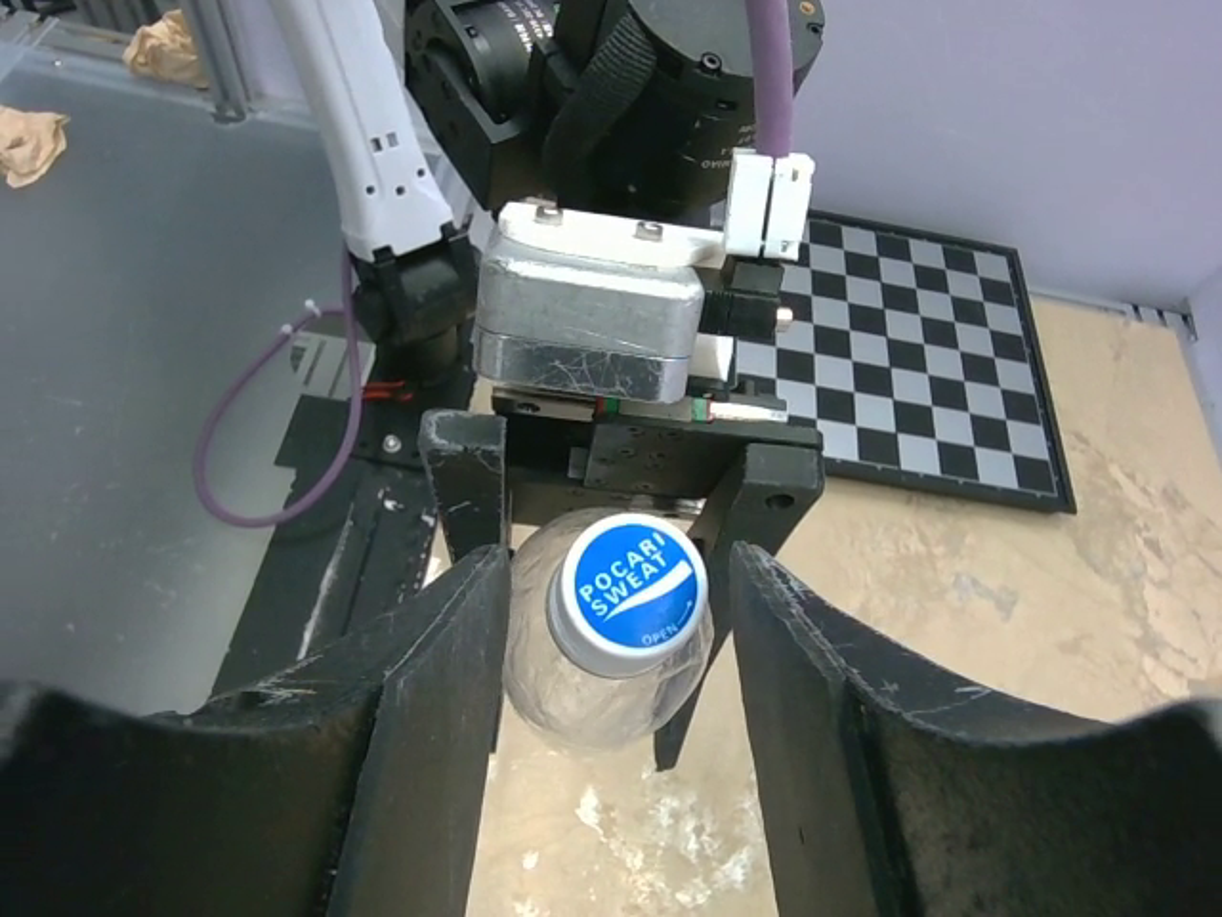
camera-relative depth of the black-and-white chessboard at (905, 354) versus the blue cap at (631, 587): farther or closer?
farther
Compared to the blue cap at (631, 587), does the black-and-white chessboard at (905, 354) lie to the left or the right in this wrist-camera image?
right
Is the blue cap at (631, 587) narrow enough for gripper fingers that max out at 1 cm? Write 1 for yes and 0 for no.
0
Which vertical direction in the image is the blue cap at (631, 587) from the black-and-white chessboard at (905, 354)? Answer up or down.
down
